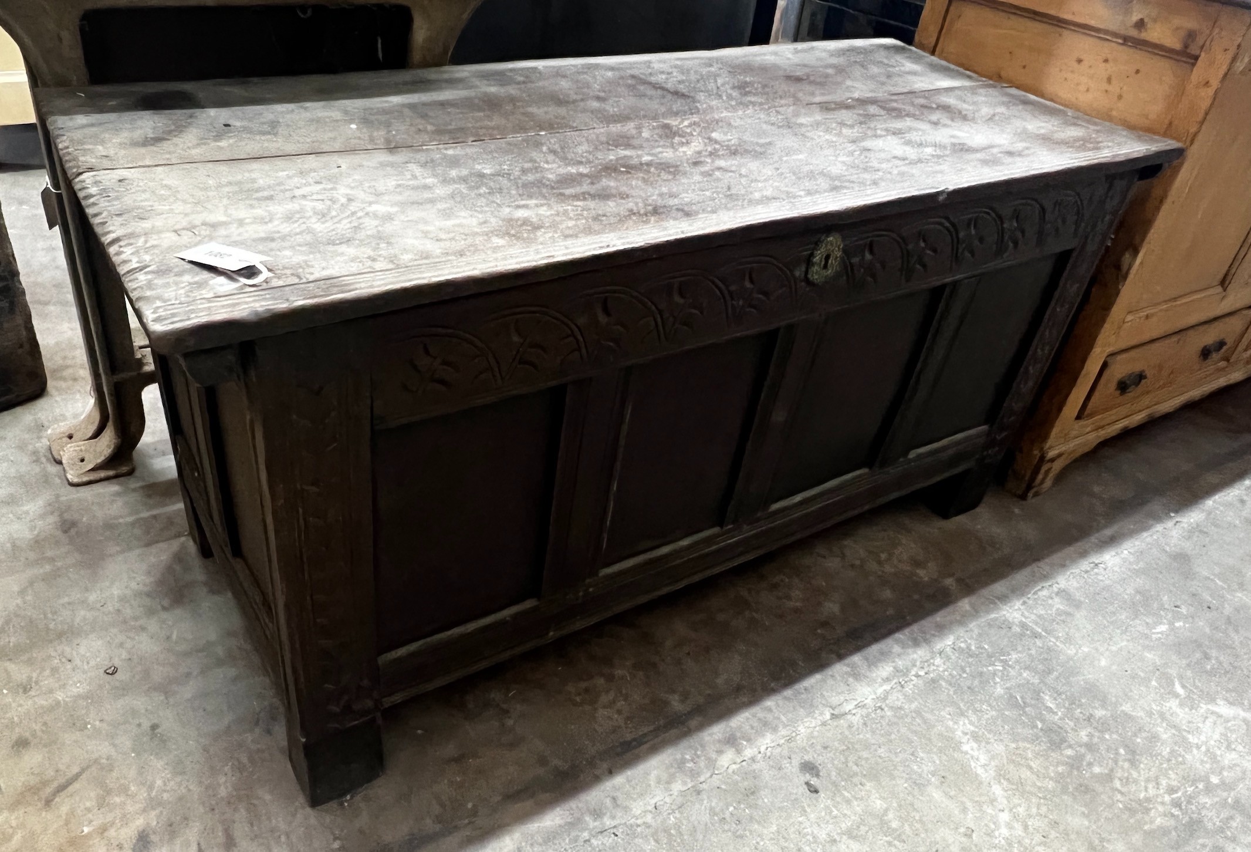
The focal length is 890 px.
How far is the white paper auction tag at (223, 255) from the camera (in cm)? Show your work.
Opposite edges: (175, 254), (271, 259)
Actual size ≈ 9.5 cm
Apparent size = √((271 − 175)² + (259 − 254)²) = 96 px
Distance from the camera = focal length × actual size / apparent size = 890 × 9.5 / 96 = 88.1 cm
